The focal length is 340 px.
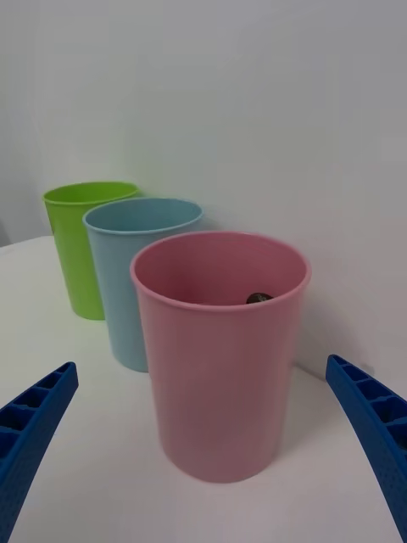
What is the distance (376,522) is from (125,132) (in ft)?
2.112

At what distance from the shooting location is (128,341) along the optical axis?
0.472 meters

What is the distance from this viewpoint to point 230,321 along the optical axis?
0.801 feet

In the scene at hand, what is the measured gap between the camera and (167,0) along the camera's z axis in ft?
1.452

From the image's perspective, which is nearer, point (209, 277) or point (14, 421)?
point (14, 421)

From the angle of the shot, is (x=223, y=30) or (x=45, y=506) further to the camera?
(x=223, y=30)

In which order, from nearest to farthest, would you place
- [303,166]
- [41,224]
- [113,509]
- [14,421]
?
[14,421] → [113,509] → [303,166] → [41,224]

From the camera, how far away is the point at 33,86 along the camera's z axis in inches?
31.22

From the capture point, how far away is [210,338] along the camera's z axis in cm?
25.5

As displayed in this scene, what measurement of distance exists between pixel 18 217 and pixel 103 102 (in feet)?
2.559

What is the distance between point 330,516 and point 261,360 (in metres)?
0.182

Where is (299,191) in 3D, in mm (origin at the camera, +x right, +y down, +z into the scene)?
(120, -100, 402)

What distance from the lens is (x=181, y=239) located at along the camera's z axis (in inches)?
14.61

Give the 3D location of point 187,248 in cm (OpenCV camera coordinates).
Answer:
(-1.4, -2.9, 37.7)

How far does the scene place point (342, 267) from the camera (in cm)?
39.6

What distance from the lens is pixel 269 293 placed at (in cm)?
37.5

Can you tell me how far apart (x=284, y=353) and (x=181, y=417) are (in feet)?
0.380

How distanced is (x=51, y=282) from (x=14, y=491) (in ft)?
2.367

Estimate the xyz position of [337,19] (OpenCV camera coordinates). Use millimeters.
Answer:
(132, -242, 314)

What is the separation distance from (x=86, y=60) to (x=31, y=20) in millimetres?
217

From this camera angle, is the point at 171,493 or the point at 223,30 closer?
the point at 171,493

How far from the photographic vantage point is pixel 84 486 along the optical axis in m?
0.342

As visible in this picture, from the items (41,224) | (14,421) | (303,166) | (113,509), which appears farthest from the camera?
(41,224)
